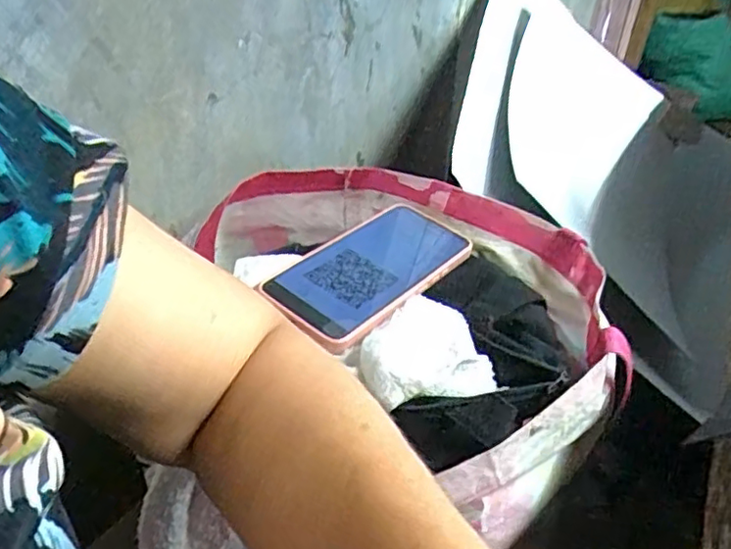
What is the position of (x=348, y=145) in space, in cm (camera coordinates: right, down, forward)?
(-2.4, -18.1, 88.8)

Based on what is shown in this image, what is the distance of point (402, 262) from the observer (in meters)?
0.459

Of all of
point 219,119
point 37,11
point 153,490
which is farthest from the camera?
point 219,119

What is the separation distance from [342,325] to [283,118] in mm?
384

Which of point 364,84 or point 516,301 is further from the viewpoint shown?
point 364,84

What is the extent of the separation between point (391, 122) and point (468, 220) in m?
0.440

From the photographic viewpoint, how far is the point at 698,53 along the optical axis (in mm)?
2515

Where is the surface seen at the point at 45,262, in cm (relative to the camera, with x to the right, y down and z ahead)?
(-10.1, -0.4, 19.9)

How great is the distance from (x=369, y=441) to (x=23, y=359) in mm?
121

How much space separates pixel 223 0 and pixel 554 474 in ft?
1.654

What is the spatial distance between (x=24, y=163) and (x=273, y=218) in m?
0.384

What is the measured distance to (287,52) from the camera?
27.26 inches

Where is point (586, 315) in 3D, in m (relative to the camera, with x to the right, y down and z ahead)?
(0.169, 0.031, 0.483)

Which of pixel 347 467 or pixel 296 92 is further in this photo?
pixel 296 92

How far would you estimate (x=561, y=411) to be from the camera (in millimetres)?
376

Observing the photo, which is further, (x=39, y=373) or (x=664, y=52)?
(x=664, y=52)

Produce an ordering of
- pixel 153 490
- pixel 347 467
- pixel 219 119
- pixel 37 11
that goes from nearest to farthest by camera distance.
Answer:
pixel 347 467, pixel 153 490, pixel 37 11, pixel 219 119

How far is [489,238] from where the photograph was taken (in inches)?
21.33

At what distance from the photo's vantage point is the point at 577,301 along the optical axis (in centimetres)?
49.3

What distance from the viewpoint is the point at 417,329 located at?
41.6cm

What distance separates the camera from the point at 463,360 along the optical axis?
392mm

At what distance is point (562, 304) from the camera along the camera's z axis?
50.6 centimetres

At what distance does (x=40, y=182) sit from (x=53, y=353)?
5.8 centimetres
